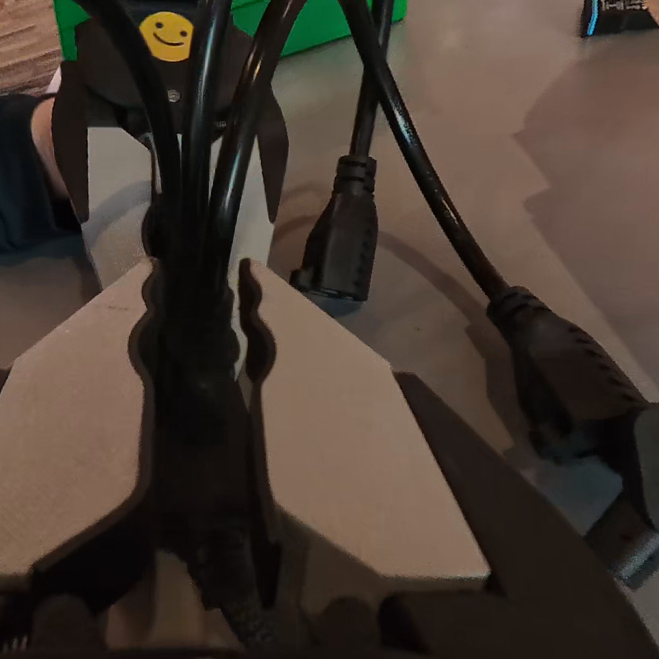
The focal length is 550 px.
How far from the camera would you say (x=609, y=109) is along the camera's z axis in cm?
34.2

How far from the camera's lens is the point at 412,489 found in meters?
0.079

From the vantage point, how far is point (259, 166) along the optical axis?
221 mm

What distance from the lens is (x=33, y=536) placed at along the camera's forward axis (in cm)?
6.2

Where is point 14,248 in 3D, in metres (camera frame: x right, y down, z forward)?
(-0.206, -0.053, 0.323)

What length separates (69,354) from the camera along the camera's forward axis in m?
0.091

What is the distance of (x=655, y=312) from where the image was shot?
24.1 cm

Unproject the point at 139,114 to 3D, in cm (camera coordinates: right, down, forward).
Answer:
(-7.7, -8.7, 20.9)

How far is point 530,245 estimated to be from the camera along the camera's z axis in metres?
0.275

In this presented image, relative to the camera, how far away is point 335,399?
92mm

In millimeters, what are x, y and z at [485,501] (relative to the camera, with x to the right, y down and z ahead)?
(19, 22, 80)

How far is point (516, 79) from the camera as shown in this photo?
38.3 centimetres
